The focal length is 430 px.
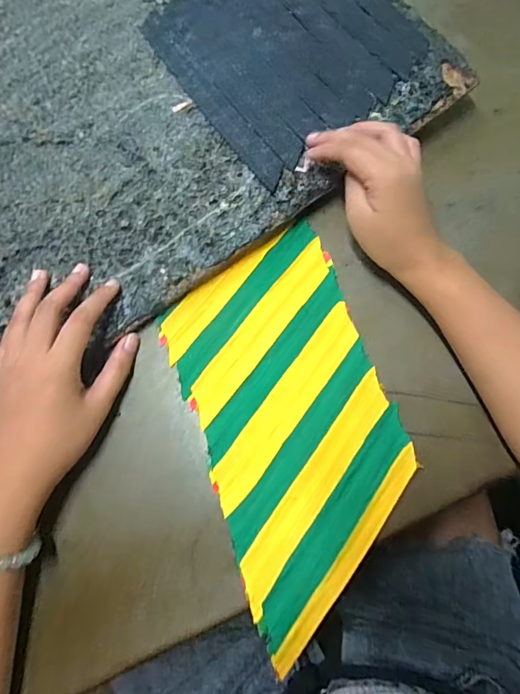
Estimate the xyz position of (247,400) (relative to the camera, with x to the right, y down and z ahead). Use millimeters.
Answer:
(-9, 39, 341)

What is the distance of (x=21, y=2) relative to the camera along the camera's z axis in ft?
1.309

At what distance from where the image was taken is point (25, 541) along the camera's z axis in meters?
0.298

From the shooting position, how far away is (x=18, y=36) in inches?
15.48

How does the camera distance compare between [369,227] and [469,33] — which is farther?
[469,33]

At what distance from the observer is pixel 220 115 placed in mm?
361

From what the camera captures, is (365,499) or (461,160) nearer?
(365,499)

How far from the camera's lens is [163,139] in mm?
364

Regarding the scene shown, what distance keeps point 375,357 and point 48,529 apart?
0.273 meters

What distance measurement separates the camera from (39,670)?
0.320 metres

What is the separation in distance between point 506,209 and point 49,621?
0.483m

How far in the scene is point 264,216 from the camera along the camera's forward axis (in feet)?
1.145

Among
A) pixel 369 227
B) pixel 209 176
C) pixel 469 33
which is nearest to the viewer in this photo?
pixel 369 227

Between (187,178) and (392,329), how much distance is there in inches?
8.44

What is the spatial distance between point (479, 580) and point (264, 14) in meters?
0.587

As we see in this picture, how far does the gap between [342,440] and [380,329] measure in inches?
3.66

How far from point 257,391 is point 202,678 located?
11.52 inches

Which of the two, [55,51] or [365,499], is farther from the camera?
[55,51]

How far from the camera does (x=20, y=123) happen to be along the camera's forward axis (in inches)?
14.88

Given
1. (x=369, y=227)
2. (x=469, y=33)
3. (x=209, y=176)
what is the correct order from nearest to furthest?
(x=369, y=227) < (x=209, y=176) < (x=469, y=33)

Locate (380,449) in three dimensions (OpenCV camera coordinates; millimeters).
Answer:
(91, 74, 329)

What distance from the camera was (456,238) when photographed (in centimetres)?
37.0

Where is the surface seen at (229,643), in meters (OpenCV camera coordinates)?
(-0.027, 0.278, 0.453)
